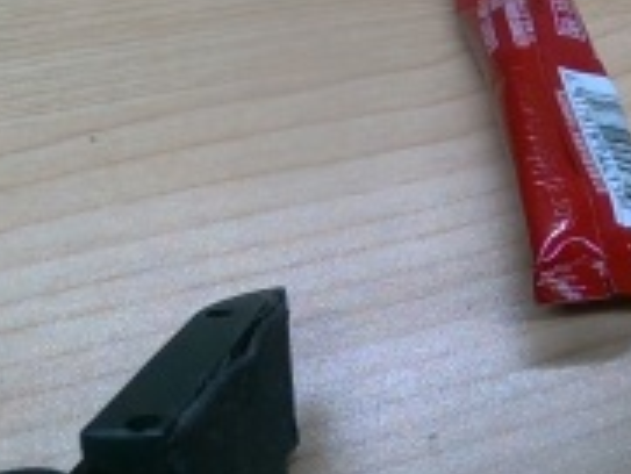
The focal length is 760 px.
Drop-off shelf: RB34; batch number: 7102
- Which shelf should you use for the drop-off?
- RB34
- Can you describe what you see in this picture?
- A red wrapped packet with a white barcode label lies on a pale wood-grain surface at the upper right, with a black gripper finger at the lower left.
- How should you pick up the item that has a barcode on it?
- Gently, across its narrow width
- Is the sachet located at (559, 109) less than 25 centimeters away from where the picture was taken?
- yes
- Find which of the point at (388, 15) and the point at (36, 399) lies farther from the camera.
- The point at (388, 15) lies farther out.
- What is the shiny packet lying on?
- A light wooden surface
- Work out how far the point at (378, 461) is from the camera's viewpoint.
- I'd estimate 10 centimeters.
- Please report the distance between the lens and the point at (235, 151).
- Estimated at 14 centimeters.
